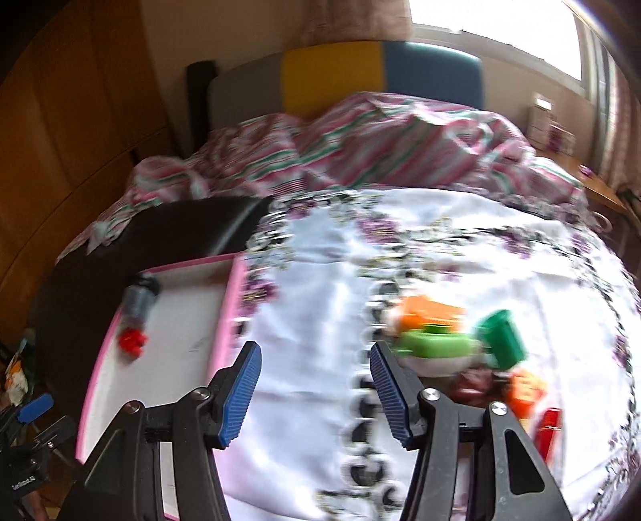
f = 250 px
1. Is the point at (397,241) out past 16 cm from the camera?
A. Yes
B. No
A. Yes
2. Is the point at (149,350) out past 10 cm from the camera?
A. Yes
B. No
A. Yes
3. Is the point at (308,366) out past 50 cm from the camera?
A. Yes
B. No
B. No
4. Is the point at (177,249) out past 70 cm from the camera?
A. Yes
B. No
B. No
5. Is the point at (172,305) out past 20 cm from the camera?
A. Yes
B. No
A. Yes
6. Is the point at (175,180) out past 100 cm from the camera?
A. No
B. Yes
A. No
